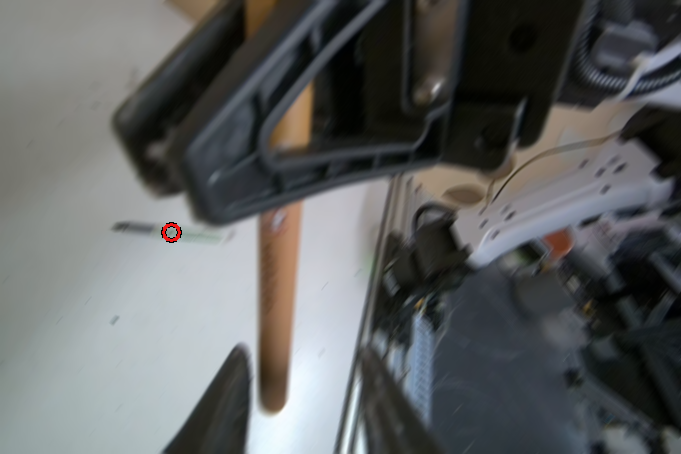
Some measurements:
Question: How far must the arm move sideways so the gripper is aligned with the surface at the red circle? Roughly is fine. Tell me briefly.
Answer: Should be 167 millimetres left.

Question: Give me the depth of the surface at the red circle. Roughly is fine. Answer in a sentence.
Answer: The depth is 352 millimetres.

